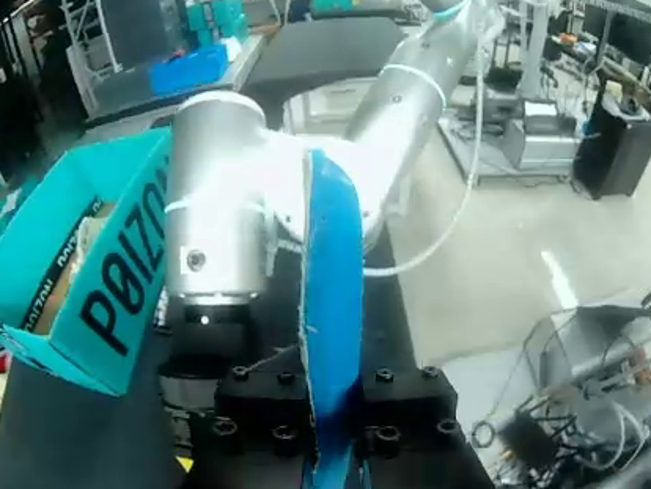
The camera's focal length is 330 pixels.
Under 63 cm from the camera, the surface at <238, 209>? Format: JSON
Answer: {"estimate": true}
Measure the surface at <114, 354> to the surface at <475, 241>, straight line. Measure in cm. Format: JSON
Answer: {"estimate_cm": 146}
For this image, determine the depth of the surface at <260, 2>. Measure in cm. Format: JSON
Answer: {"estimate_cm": 342}
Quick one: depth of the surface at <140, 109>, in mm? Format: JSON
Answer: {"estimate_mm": 1077}
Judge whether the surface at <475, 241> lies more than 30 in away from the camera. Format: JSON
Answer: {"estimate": true}
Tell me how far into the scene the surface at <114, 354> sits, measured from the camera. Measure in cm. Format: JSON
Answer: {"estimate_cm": 35}
